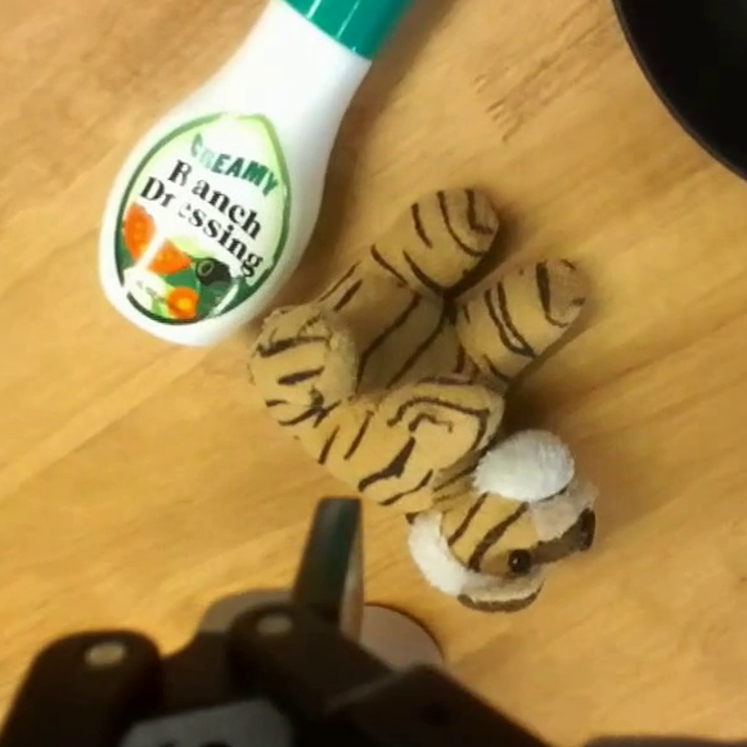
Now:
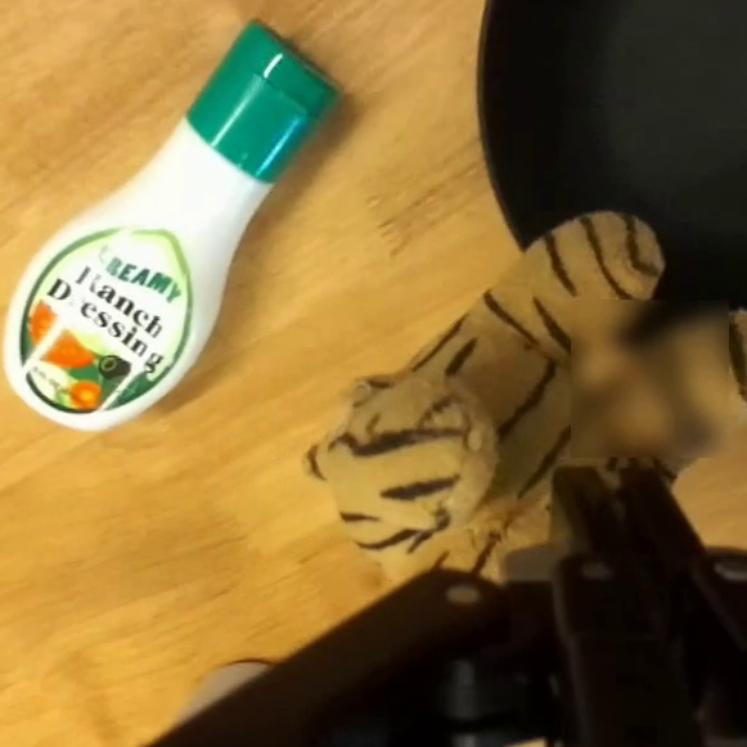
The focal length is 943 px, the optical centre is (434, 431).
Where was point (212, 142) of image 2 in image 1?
[308, 13]
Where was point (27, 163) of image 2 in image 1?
[119, 71]
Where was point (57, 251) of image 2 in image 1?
[148, 147]
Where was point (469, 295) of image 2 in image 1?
[591, 178]
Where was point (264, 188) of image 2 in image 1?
[363, 65]
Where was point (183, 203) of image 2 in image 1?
[276, 91]
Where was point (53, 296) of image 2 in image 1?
[146, 196]
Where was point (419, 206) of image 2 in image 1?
[533, 81]
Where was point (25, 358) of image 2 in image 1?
[121, 268]
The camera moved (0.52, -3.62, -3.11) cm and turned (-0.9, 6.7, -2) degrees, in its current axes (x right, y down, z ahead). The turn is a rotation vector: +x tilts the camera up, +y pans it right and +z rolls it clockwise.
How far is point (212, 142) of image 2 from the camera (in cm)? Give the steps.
In image 1: (308, 13)
Lens distortion: small
Corrected for the turn = (308, 13) rotated by (0.9, -6.7, 2) degrees = (208, -21)
Parallax in y = -21 − 142 = -163 px
Pixels from centre = -21 − 431 = -452 px
Depth = (focal length × move down − pixels from centre × move ahead) ÷ parallax = (943 × (-3.62) − (-452) × (-3.11)) ÷ (-163) = (-3413.66 − 1405.72) ÷ (-163) = -4819.38 ÷ (-163) = 29.6 cm
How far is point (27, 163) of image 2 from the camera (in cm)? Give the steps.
In image 1: (119, 71)
Lens distortion: small
Corrected for the turn = (119, 71) rotated by (0.9, -6.7, 2) degrees = (2, 23)
Parallax in y = 23 − 163 = -140 px
Pixels from centre = 23 − 431 = -408 px
Depth = (focal length × move down − pixels from centre × move ahead) ÷ parallax = (943 × (-3.62) − (-408) × (-3.11)) ÷ (-140) = (-3413.66 − 1268.88) ÷ (-140) = -4682.54 ÷ (-140) = 33.4 cm
